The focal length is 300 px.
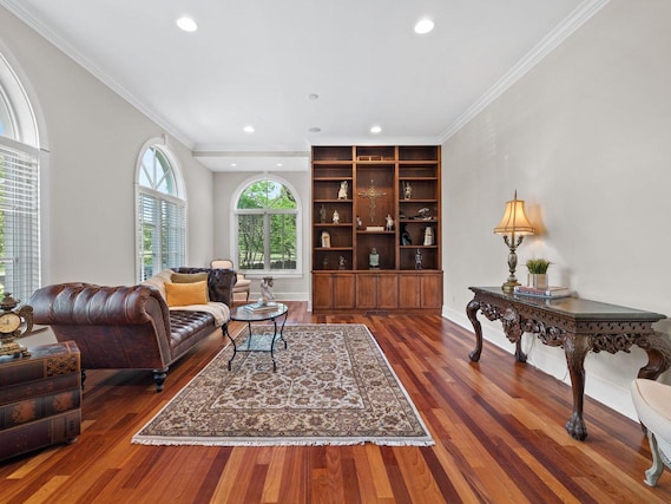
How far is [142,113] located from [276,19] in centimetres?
238

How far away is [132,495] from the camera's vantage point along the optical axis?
1.32 meters

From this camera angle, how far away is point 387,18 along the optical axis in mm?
2368

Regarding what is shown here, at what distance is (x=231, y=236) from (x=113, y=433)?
16.3ft

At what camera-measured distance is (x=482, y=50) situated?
2812mm

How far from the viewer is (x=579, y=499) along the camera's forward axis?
140cm

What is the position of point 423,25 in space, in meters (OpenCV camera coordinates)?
(0.71, -1.83, 2.46)

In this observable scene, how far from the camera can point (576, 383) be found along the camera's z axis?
6.05 feet

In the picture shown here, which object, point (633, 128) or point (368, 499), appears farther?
point (633, 128)

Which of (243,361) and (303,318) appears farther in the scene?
(303,318)

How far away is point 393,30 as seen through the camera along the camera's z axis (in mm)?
2497

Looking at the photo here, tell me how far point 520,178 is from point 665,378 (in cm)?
194

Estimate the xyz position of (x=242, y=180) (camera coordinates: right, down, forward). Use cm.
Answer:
(-205, -157, 641)

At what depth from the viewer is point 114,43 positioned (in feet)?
8.32

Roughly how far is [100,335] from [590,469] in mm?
3118

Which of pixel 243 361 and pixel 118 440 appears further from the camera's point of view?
pixel 243 361

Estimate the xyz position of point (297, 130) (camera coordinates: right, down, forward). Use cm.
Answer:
(-60, -188, 460)

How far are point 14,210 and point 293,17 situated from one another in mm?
2612

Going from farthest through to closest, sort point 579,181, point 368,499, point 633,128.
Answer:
1. point 579,181
2. point 633,128
3. point 368,499

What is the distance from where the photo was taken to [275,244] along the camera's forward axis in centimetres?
651

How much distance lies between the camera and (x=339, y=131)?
469 cm

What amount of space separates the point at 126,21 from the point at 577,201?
386 centimetres

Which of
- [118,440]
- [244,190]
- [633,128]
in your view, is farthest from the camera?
[244,190]
